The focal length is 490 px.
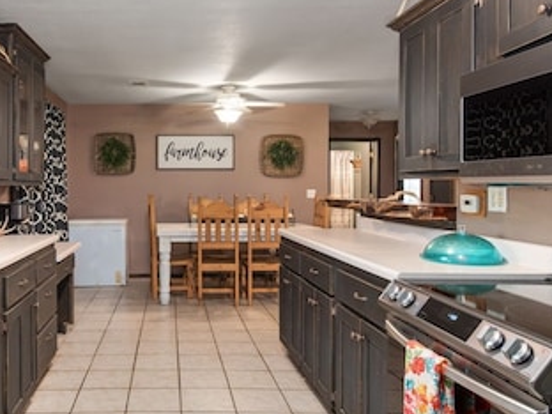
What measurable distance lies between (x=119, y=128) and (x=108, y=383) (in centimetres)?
414

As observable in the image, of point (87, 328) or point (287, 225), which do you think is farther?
point (287, 225)

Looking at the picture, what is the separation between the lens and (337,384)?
2.66 metres

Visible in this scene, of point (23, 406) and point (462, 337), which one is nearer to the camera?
point (462, 337)

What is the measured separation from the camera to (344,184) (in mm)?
8910

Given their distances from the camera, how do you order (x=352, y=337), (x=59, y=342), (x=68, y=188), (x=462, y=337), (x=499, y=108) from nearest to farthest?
(x=462, y=337), (x=499, y=108), (x=352, y=337), (x=59, y=342), (x=68, y=188)

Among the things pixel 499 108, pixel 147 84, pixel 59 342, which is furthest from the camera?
pixel 147 84

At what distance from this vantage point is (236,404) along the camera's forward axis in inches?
113

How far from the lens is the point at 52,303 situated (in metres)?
3.02

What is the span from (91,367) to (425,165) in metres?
2.40

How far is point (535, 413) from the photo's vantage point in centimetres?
125

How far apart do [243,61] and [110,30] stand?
137cm

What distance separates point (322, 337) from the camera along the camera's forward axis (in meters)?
2.83

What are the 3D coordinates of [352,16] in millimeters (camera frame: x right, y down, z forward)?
(463, -1250, 3379)

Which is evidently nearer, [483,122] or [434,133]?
[483,122]

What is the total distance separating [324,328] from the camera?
2.80 metres

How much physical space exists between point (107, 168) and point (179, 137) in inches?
42.1

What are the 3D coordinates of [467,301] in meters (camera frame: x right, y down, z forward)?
(0.55, 0.28, 1.68)

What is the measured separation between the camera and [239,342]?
3998 millimetres

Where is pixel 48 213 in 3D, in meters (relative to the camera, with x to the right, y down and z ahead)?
(-2.71, 0.08, 5.44)

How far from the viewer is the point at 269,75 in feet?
16.4

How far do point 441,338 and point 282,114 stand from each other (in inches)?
219

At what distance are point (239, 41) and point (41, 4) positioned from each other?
1535 mm
